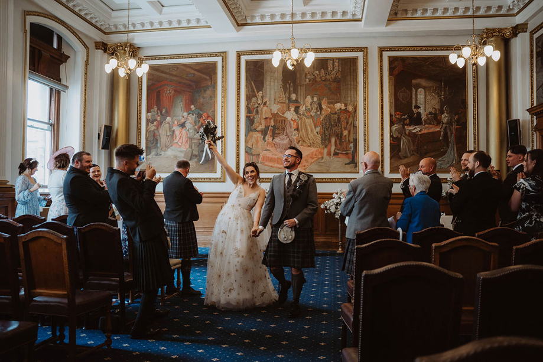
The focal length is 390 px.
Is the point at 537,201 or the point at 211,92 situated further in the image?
the point at 211,92

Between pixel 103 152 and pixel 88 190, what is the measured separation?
610 cm

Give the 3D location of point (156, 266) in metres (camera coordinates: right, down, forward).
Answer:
(-1.02, 0.76, 3.49)

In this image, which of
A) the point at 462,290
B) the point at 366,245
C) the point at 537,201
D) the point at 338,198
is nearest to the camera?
the point at 462,290

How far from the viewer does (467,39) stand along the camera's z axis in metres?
9.06

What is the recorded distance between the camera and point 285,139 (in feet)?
30.7

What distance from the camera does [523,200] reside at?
417 cm

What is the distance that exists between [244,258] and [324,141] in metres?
5.32

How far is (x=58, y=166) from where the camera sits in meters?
5.83

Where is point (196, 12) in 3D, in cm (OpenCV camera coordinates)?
(-174, -393, 912)

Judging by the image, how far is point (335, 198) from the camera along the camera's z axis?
8.25 metres

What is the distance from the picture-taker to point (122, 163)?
11.3ft

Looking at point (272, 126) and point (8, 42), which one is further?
point (272, 126)

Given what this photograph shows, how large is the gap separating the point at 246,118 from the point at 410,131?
3.87 m

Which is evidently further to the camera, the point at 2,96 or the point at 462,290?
the point at 2,96

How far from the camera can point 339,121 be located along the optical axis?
30.4 feet

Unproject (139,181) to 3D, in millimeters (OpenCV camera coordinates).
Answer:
(-1220, 0, 3619)

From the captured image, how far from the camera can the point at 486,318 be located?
1628 mm

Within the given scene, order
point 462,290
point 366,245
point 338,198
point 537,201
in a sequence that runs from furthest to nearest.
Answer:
point 338,198, point 537,201, point 366,245, point 462,290

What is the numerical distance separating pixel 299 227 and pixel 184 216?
161cm

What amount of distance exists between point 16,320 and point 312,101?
7731mm

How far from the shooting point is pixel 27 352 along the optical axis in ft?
8.61

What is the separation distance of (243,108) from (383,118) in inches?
130
